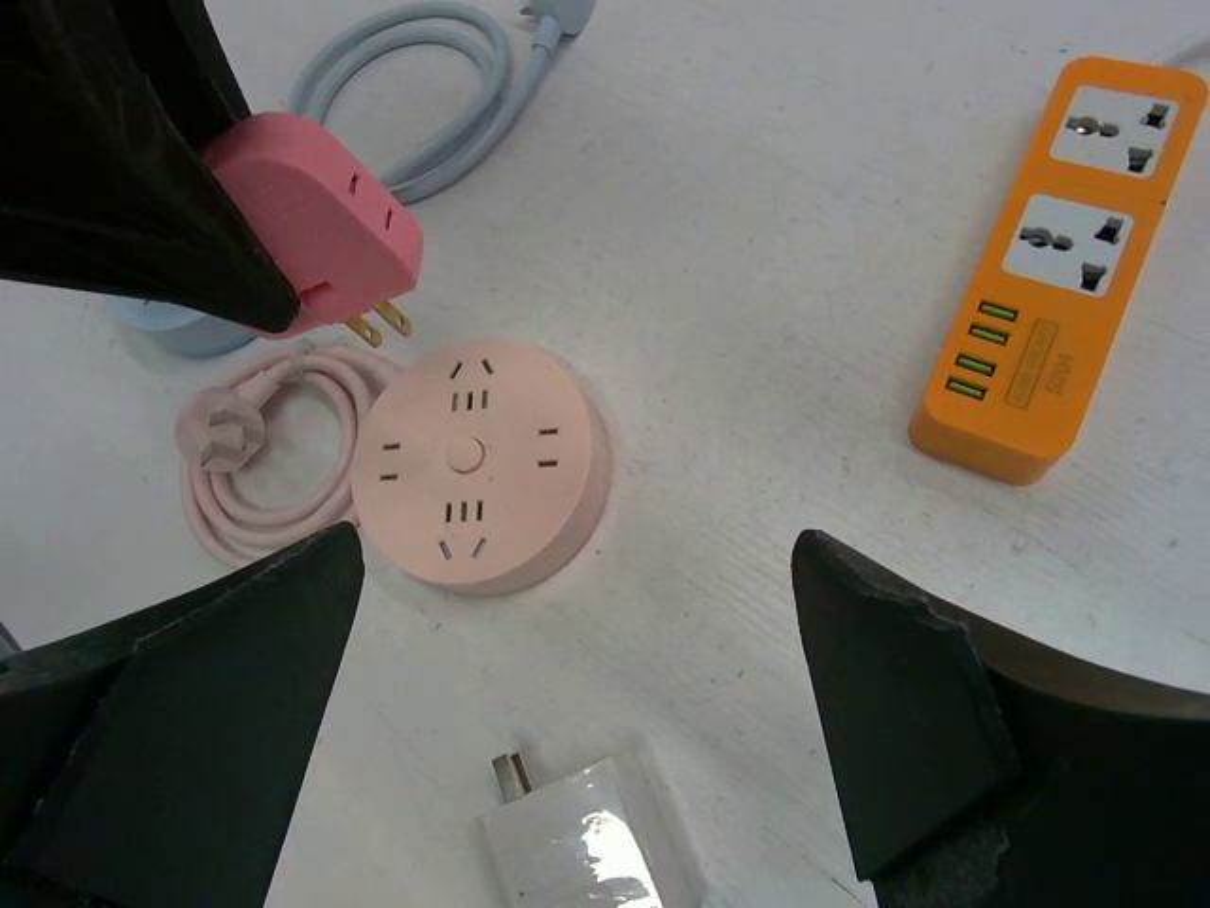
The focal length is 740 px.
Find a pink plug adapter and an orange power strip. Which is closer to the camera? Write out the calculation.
Pink plug adapter: pixel (333, 227), depth ≈ 18.7 cm
Orange power strip: pixel (1010, 388), depth ≈ 24.5 cm
Comparison: 18.7 < 24.5
Closer: pink plug adapter
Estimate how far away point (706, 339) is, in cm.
31.0
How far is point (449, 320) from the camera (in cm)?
34.5
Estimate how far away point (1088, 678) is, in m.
0.08
